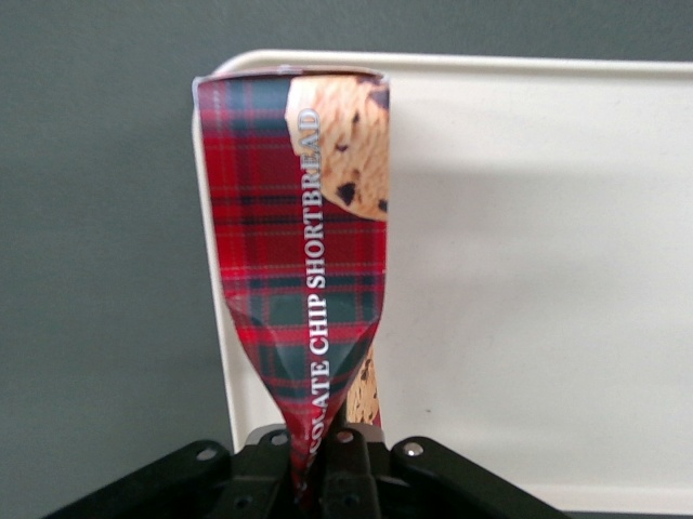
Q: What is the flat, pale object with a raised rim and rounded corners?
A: A tray
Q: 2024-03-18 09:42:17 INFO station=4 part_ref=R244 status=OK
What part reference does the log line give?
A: R244
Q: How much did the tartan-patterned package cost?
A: Can't tell from the photo
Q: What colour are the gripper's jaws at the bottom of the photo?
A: The gripper's jaws are black.
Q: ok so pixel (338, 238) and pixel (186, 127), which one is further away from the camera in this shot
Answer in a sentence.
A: Pixel (186, 127), it's more distant.
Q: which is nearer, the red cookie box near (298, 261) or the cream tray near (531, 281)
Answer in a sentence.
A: The red cookie box is in front.
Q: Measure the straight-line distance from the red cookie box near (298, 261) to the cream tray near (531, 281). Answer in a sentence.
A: My estimate is 6.0 inches.
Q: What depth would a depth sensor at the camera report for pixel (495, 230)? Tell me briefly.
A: Maybe 7.8 inches.
